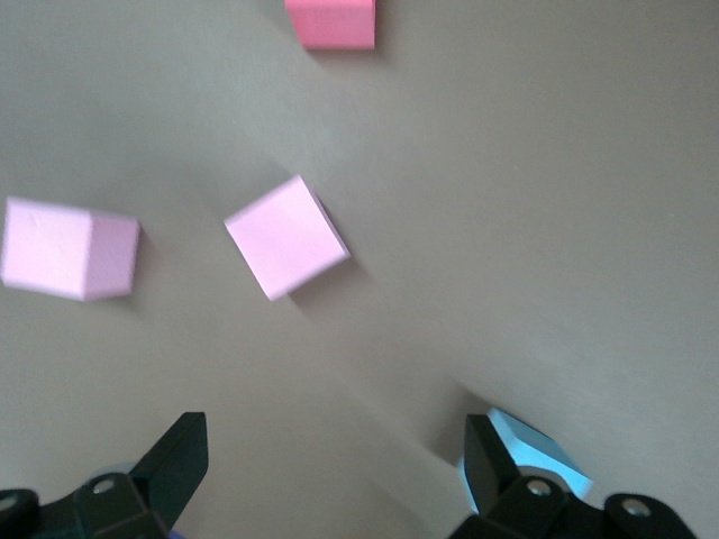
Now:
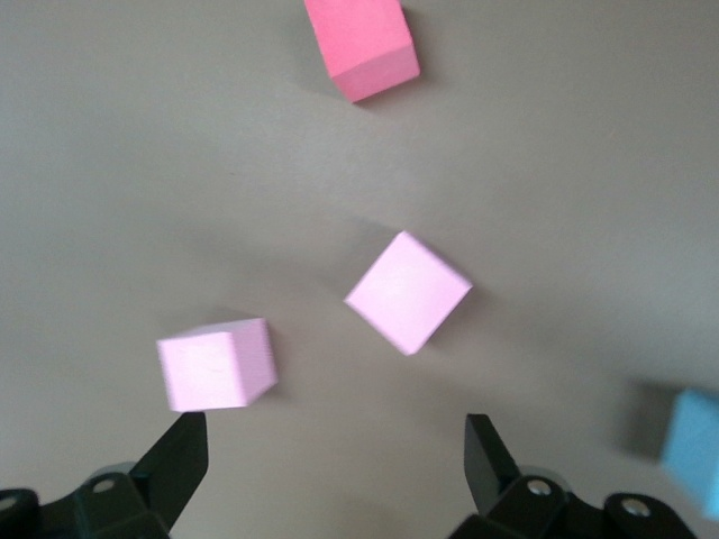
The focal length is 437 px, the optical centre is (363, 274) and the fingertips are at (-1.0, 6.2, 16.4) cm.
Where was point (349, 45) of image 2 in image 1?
out of view
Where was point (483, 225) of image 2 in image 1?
[380, 206]
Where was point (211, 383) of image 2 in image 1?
[51, 262]
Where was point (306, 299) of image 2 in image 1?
[189, 216]
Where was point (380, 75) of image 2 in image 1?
[335, 28]
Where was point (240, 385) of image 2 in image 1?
[84, 275]
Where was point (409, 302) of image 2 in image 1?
[281, 245]
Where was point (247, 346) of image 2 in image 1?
[108, 239]
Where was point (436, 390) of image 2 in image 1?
[282, 341]
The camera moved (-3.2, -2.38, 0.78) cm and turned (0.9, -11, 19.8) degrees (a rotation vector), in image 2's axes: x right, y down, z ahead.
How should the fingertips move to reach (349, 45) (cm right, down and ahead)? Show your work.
In image 1: out of view, so can't triangulate
Estimated depth ≈ 29.1 cm
Right of the camera ≈ -0.9 cm
Down from the camera ≈ -15.4 cm
From the fingertips = (right, down, depth) - fingertips = (-0.9, -15.4, 29.1) - (-1.0, 6.2, 16.4) = (0.1, -21.6, 12.7) cm
Between the fingers? no
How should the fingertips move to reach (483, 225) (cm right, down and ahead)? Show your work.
In image 1: (380, 206)
Lens distortion: small
Without the rotation = (380, 206) rotated by (-0.9, 11, -19.8) degrees = (440, 195)
Shift in x = 440 - 483 = -43 px
Pixels from centre = 440 - 363 = 77 px
Depth = (focal length · move right - pixels from centre · move ahead) / shift = (437 · (-3.2) - 77 · 0.78) / (-43) = (-1398.4 - 60.06) / (-43) = -1458.46 / (-43) = 33.9 cm
Right of the camera = (x - centre x) · depth / focal length = (483 - 363) · 33.9 / 437 = 9.3 cm
Down from the camera = (y - centre y) · depth / focal length = (225 - 274) · 33.9 / 437 = -3.8 cm
From the fingertips = (right, down, depth) - fingertips = (9.3, -3.8, 33.9) - (-1.0, 6.2, 16.4) = (10.3, -10.0, 17.5) cm
Between the fingers? no
